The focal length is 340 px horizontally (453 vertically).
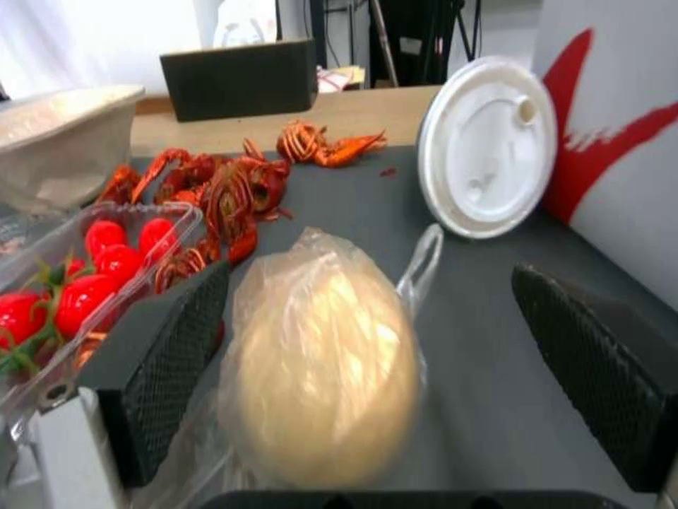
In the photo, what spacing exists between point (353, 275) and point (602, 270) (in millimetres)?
177

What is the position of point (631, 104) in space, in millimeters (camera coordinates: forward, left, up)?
(181, -156, 60)

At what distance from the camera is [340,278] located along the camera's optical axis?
0.133m

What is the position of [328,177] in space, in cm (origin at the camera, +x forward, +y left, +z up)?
(35.3, 1.2, 6.0)

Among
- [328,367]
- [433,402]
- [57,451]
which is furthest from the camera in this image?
[433,402]

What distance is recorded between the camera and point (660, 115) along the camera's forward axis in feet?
0.549

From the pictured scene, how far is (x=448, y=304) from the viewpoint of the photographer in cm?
20.6

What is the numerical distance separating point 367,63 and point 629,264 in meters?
2.414

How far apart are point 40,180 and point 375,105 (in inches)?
16.28

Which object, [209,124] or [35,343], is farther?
[209,124]

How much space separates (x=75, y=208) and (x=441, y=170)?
0.363 m

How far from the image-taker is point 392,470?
141mm

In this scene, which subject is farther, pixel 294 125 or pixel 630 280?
pixel 294 125

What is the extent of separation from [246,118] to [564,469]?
53.6cm

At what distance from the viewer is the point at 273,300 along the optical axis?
0.433ft

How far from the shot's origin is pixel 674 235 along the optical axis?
171 millimetres

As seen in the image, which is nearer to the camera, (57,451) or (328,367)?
(57,451)

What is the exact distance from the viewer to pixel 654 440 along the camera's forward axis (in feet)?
0.228

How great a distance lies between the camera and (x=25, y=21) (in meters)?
0.651

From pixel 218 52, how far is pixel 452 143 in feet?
1.399

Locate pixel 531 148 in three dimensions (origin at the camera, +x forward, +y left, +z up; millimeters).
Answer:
(222, -125, 52)

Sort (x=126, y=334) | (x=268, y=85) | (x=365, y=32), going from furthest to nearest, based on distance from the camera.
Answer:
1. (x=365, y=32)
2. (x=268, y=85)
3. (x=126, y=334)

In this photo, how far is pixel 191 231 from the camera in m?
0.243
